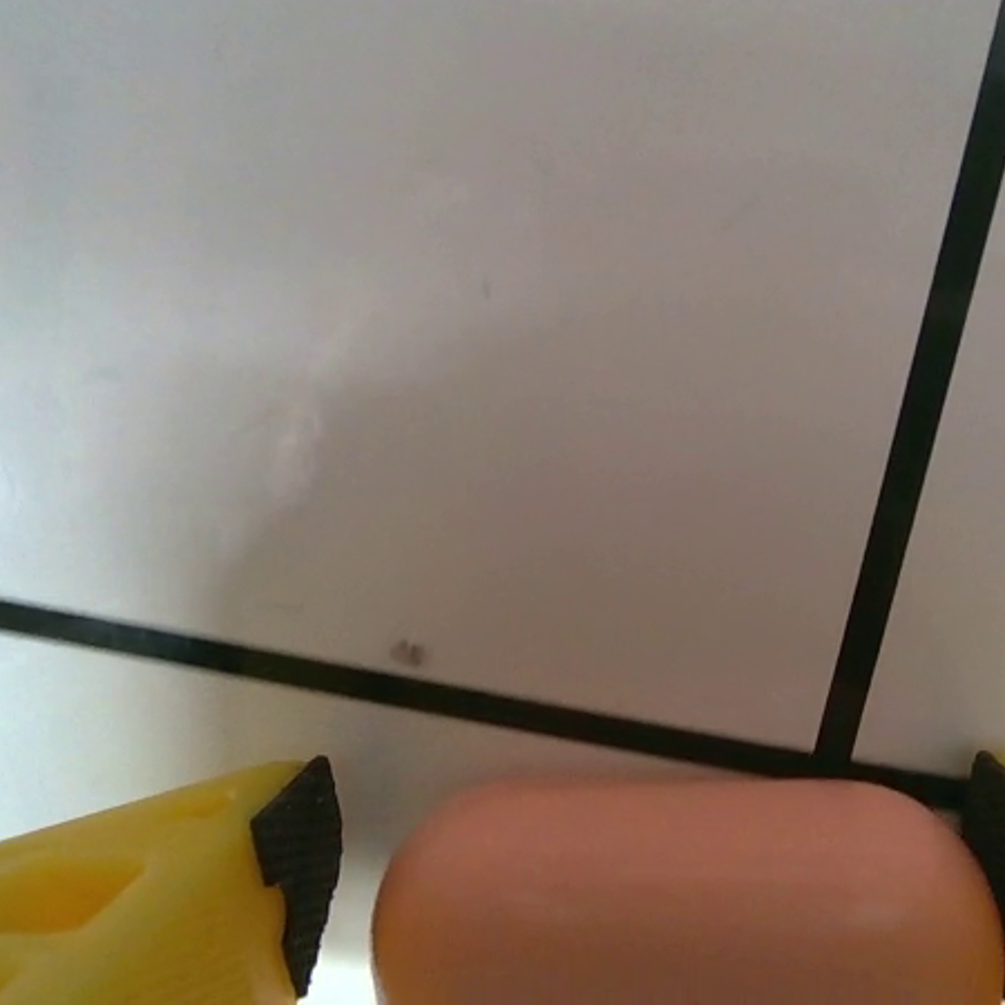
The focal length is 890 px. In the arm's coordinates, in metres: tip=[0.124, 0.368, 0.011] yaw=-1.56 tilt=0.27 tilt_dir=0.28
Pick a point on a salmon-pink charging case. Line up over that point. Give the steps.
Salmon-pink charging case: pixel (686, 896)
Going straight down, the gripper lands at: (648, 803)
Gap right in the picture ≈ 0.004 m
Gap up in the picture ≈ 0.001 m
Picture right, in the arm's axes = (cos(yaw), sin(yaw)) = (cos(-1.56), sin(-1.56)) = (0.011, -1.000)
Picture up, in the arm's axes = (-sin(yaw), cos(yaw)) = (1.000, 0.011)
Move = gap right × picture right + gap up × picture up = 0.004 × (0.011, -1.000) + 0.001 × (1.000, 0.011) = (0.001, -0.004) m
Goal = tip + move = (0.124, 0.368) + (0.001, -0.004) = (0.125, 0.364) m
Length of the move = √(0.001² + (-0.004)²) = 0.004 m
Already lined up (within 0.02 m)? 0.004 < 0.02, so yes
